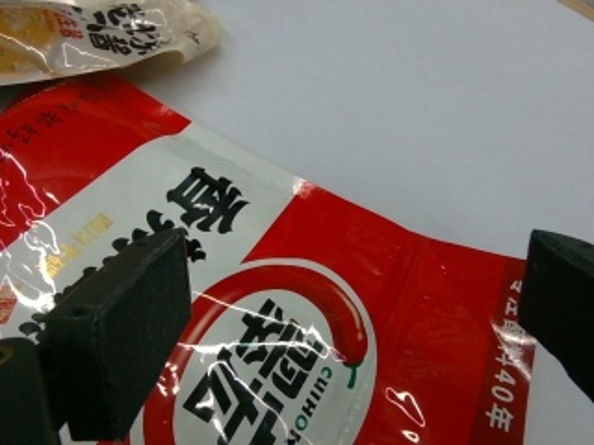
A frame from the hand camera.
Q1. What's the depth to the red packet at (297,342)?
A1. approx. 13.2 centimetres

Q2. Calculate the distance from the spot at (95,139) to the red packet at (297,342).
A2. approx. 10.4 centimetres

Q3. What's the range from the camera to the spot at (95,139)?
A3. approx. 15.2 centimetres

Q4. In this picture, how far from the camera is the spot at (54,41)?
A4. approx. 17.0 centimetres

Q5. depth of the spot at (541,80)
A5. approx. 25.8 centimetres

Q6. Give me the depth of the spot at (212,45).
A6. approx. 20.7 centimetres

